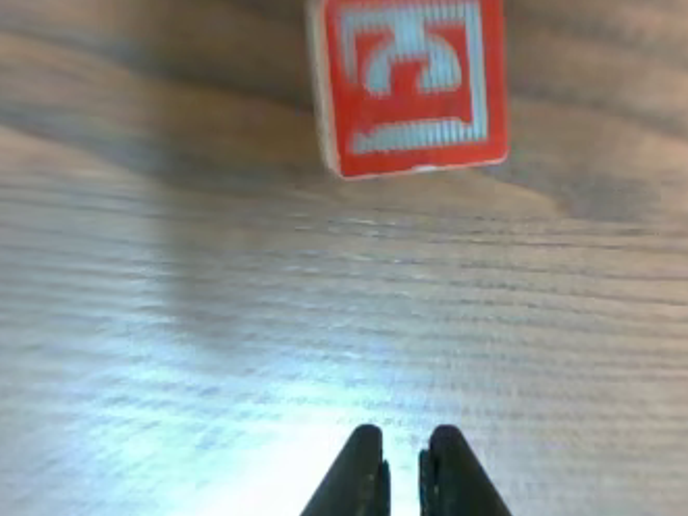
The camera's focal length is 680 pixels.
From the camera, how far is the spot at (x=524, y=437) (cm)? I'd say 15.6 cm.
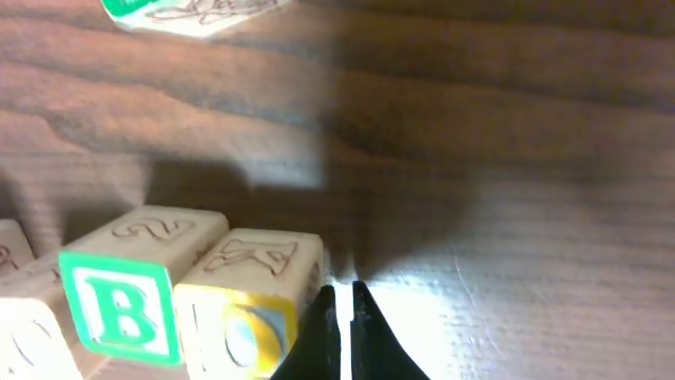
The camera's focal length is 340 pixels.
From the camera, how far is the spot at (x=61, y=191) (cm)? I'd say 11.4 cm.
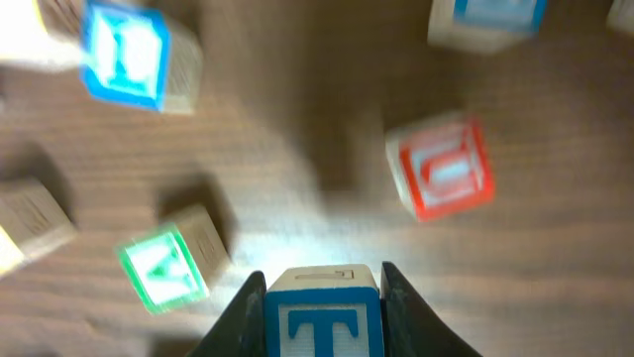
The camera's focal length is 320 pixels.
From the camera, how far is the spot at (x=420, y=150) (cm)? I'd say 11.8 cm.
